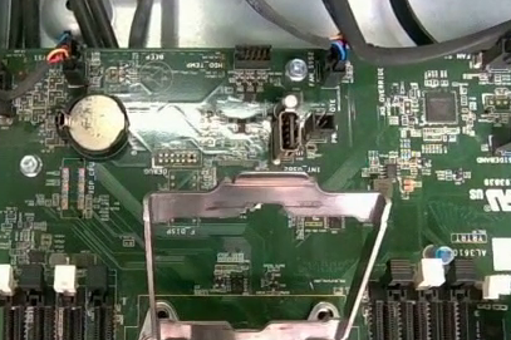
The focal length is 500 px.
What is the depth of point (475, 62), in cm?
17.9
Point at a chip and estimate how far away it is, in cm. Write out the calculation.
Pixel: (440, 102)
Endpoints: (424, 107), (456, 107)
Size in the image = 456 - 424 = 32 px
Real size ~ 1.1 cm
Depth = focal length * real size / size in the image = 500 * 1.1 / 32 = 17.2 cm
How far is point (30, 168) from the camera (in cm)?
17.4
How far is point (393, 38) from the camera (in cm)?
19.3
